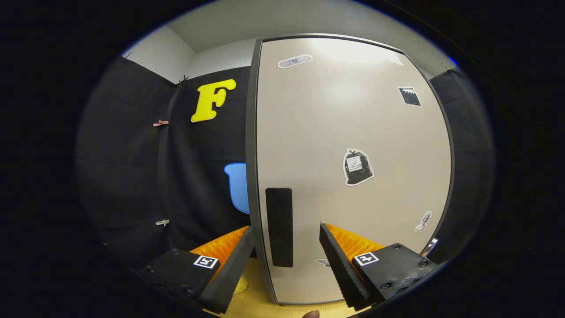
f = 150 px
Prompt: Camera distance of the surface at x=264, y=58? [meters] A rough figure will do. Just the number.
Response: 0.18

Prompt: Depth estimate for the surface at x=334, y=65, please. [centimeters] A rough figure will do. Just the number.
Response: 17

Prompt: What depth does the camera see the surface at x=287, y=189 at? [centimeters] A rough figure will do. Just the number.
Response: 16

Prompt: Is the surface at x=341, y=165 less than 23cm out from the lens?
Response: yes

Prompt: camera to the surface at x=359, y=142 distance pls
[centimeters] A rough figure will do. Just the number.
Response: 16

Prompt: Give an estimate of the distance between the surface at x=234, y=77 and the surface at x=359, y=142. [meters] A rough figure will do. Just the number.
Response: 0.83

